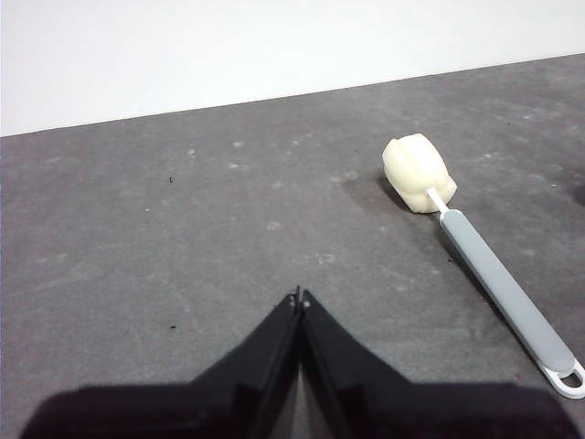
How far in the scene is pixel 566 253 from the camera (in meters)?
0.333

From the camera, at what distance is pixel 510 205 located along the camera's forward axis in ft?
1.315

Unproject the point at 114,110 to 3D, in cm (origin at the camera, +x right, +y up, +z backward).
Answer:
(-30.5, 18.2, -68.9)

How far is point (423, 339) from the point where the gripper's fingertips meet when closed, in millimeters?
164

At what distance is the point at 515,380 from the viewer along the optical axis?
0.784ft

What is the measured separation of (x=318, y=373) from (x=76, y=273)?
320mm

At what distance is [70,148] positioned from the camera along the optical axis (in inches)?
23.40

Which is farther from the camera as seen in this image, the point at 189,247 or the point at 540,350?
the point at 189,247

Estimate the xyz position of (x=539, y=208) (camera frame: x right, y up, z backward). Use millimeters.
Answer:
(226, 10, -393)

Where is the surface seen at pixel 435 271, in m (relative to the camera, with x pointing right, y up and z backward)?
(0.106, -0.040, -0.325)

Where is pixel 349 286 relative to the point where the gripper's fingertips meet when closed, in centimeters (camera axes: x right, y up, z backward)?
(3.8, -2.4, -18.2)

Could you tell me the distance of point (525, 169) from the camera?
464mm

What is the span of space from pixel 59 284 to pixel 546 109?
66.2 centimetres

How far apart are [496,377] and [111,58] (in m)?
0.670

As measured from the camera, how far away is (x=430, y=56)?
2.605ft

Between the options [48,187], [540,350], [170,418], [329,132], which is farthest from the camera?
[329,132]

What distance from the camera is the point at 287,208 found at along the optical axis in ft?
1.386

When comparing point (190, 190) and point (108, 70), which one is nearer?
point (190, 190)

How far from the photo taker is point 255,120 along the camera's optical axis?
0.655 m

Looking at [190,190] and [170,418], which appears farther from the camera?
[190,190]

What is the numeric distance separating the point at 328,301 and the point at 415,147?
0.592 ft

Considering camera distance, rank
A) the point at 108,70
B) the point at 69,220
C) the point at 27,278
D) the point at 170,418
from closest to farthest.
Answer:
the point at 170,418, the point at 27,278, the point at 69,220, the point at 108,70

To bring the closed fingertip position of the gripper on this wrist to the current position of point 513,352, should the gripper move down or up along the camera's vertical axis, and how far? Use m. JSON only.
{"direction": "down", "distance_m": 0.054}

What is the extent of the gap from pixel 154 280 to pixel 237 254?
0.229 feet

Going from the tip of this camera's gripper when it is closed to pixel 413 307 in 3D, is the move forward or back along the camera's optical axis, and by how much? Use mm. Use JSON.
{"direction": "forward", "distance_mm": 159}

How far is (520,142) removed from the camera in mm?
526

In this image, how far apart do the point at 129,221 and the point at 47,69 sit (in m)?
0.382
